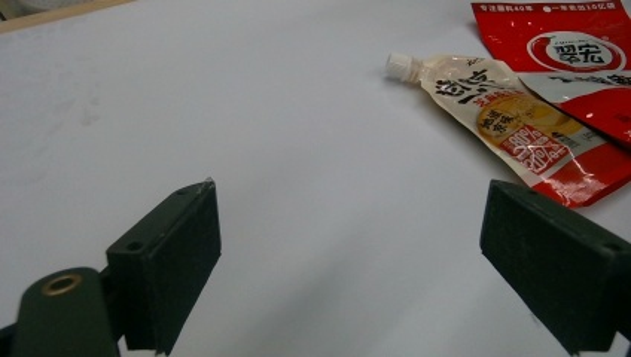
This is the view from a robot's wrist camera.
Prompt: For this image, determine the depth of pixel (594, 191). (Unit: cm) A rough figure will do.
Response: Roughly 18 centimetres from the viewpoint.

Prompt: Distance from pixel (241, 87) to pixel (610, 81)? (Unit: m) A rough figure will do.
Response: Close to 0.30 metres.

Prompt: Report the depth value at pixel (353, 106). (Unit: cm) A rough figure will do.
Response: The depth is 24 centimetres.

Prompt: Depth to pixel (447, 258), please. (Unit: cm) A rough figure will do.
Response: Roughly 17 centimetres from the viewpoint.

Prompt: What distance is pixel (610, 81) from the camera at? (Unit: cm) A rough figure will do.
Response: Roughly 26 centimetres.

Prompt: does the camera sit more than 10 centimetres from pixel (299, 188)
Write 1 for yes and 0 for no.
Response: 1

